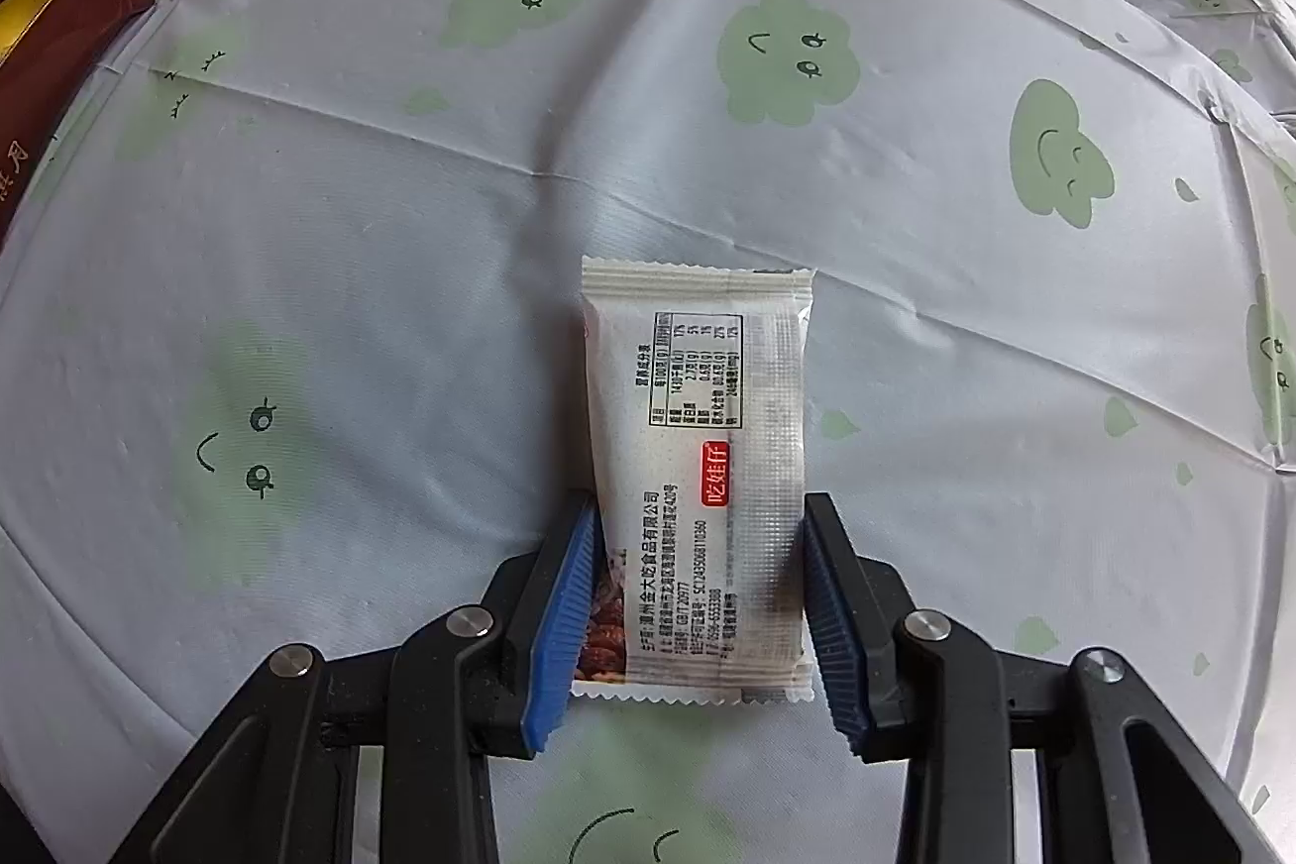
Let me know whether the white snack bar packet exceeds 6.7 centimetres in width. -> No.
